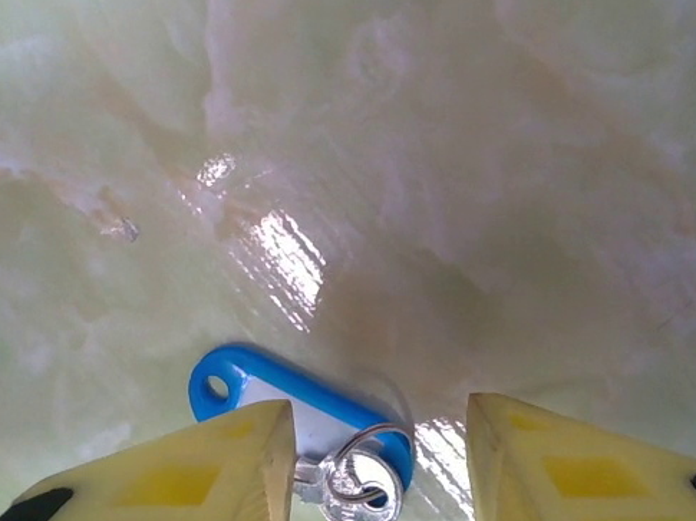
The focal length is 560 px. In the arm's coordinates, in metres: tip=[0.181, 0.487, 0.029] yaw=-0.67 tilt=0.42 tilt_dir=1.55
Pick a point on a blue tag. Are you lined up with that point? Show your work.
Blue tag: at (266, 379)
Spot straight below the gripper: (399, 387)
Gap right in the picture ≈ -0.027 m
Gap up in the picture ≈ 0.000 m
Picture right, in the arm's axes = (cos(yaw), sin(yaw)) = (cos(-0.67), sin(-0.67)) = (0.784, -0.621)
Picture up, in the arm's axes = (-sin(yaw), cos(yaw)) = (0.621, 0.784)
Move = gap right × picture right + gap up × picture up = -0.027 × (0.784, -0.621) + 0.000 × (0.621, 0.784) = (-0.021, 0.017) m
New position = tip + move = (0.181, 0.487) + (-0.021, 0.017) = (0.160, 0.504) m
Length of the move = √((-0.021)² + 0.017²) = 0.027 m
Lined up (within 0.02 m)? 0.027 ≥ 0.02, so no
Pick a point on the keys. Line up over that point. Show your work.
Keys: at (363, 500)
Spot straight below the gripper: (399, 387)
Gap right in the picture ≈ -0.007 m
Gap up in the picture ≈ -0.023 m
Picture right, in the arm's axes = (cos(yaw), sin(yaw)) = (cos(-0.67), sin(-0.67)) = (0.784, -0.621)
Picture up, in the arm's axes = (-sin(yaw), cos(yaw)) = (0.621, 0.784)
Move = gap right × picture right + gap up × picture up = -0.007 × (0.784, -0.621) + (-0.023) × (0.621, 0.784) = (-0.020, -0.014) m
New position = tip + move = (0.181, 0.487) + (-0.020, -0.014) = (0.161, 0.473) m
Length of the move = √((-0.020)² + (-0.014)²) = 0.024 m
Already lined up (within 0.02 m)? 0.024 ≥ 0.02, so no
